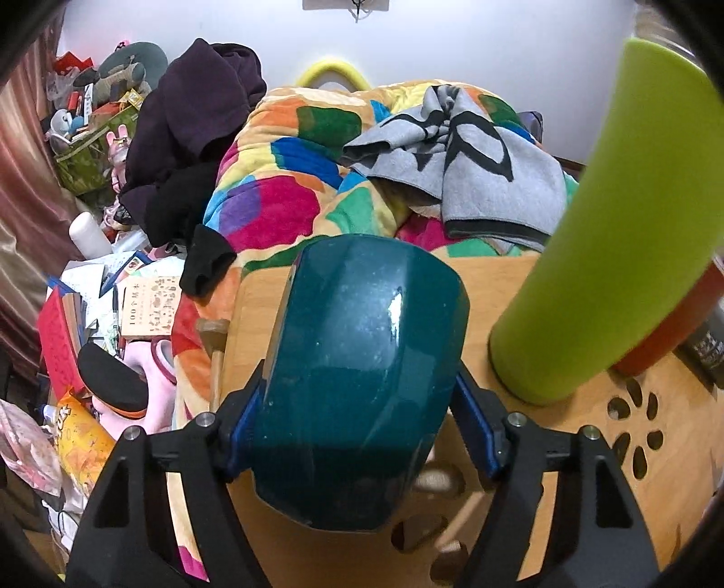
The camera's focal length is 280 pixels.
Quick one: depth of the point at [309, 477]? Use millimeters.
63
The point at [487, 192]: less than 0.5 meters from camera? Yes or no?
yes
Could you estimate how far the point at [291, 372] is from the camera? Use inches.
2.8
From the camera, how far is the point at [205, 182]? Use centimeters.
41.4
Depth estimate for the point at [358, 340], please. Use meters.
0.071
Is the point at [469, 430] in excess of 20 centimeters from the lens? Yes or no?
no
